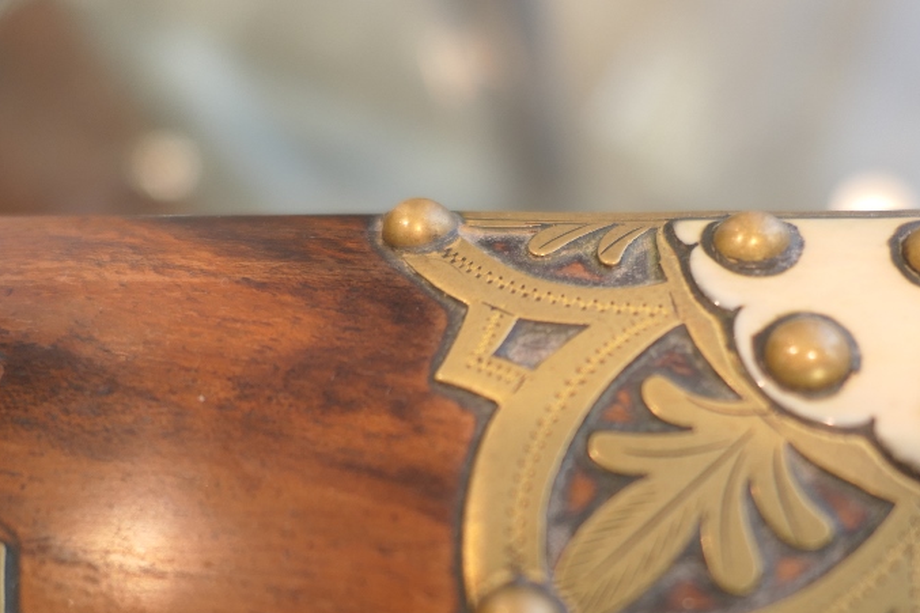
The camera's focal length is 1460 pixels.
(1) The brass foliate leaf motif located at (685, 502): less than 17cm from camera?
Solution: Yes
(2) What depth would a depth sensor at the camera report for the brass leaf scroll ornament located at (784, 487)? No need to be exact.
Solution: Approx. 9cm
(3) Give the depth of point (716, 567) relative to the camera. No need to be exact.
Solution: Approx. 9cm
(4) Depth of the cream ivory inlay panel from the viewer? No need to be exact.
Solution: Approx. 10cm
